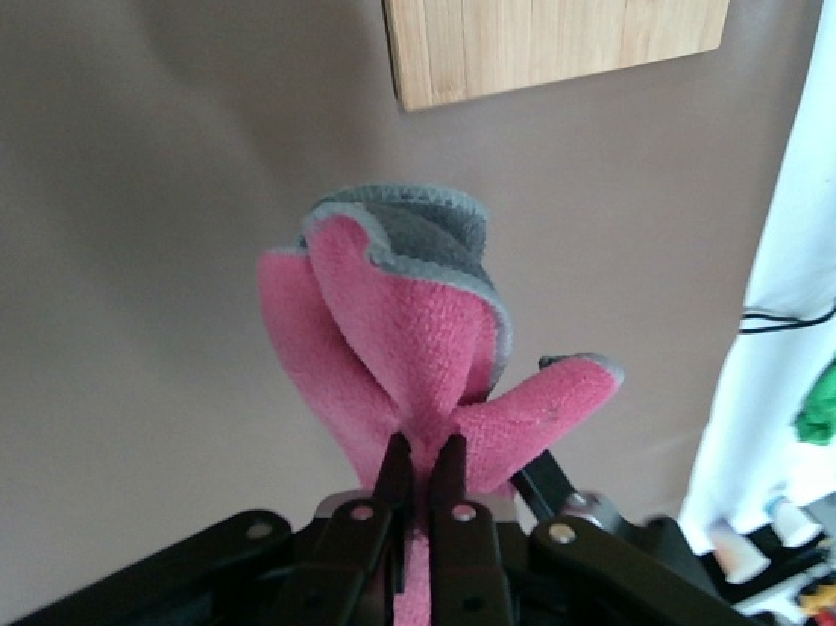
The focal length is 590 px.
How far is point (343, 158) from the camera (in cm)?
38.3
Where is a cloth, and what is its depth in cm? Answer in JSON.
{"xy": [387, 322], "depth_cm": 15.2}
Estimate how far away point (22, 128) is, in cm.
30.6
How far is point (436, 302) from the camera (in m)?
0.148
